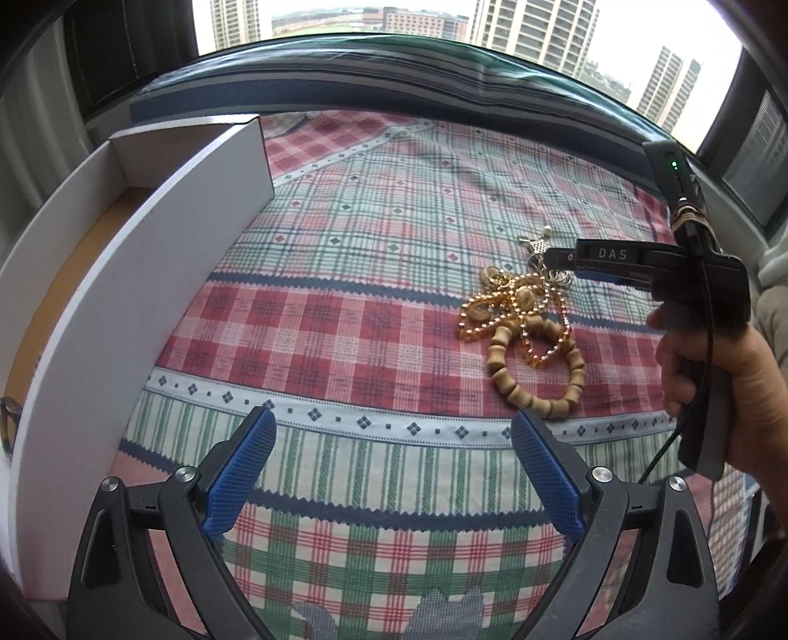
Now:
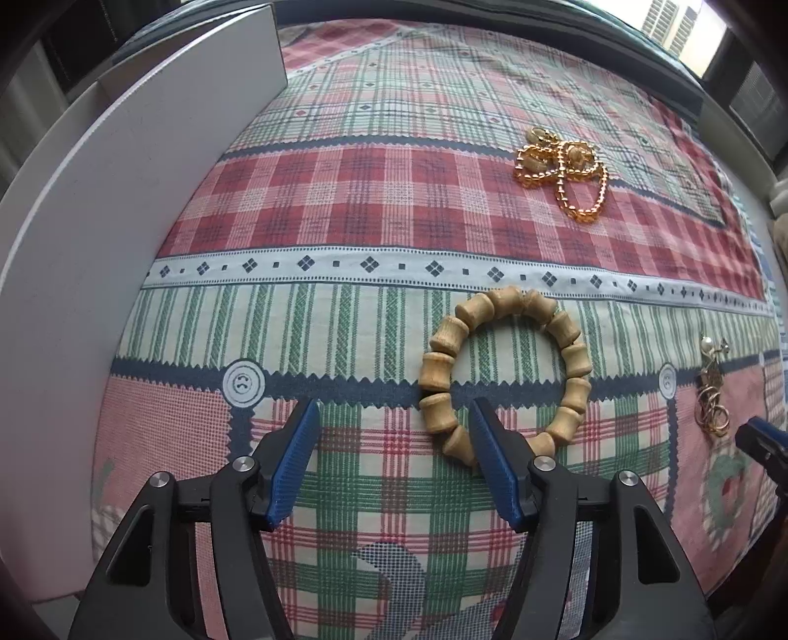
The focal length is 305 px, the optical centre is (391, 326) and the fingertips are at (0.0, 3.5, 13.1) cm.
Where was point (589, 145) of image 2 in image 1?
[543, 278]
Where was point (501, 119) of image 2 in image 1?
[460, 255]
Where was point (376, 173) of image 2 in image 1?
[331, 325]
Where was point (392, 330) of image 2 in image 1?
[325, 467]
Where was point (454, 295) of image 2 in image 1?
[376, 445]
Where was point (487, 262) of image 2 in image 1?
[408, 418]
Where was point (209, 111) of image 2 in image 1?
[197, 237]
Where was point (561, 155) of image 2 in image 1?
[507, 300]
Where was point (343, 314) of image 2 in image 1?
[291, 451]
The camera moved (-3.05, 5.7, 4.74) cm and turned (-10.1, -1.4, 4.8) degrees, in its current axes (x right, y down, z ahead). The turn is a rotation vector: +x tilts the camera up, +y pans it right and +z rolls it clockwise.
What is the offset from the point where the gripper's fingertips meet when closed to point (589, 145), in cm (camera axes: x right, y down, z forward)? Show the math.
Same point in image 1: (543, 278)
Lens distortion: too large to triangulate
Depth by eye ≈ 18.1 cm
Right of the camera ≈ 16.6 cm
Down from the camera ≈ -15.1 cm
From the fingertips = (right, down, depth) − fingertips = (16.6, -15.1, 18.1) − (0.0, 3.5, 13.1) = (16.6, -18.6, 5.0) cm
Between the fingers? no
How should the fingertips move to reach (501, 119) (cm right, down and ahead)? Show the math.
Same point in image 1: (460, 255)
Lens distortion: too large to triangulate
Depth by eye ≈ 19.4 cm
Right of the camera ≈ 9.0 cm
Down from the camera ≈ -16.8 cm
From the fingertips = (right, down, depth) − fingertips = (9.0, -16.8, 19.4) − (0.0, 3.5, 13.1) = (9.0, -20.3, 6.3) cm
Between the fingers? no
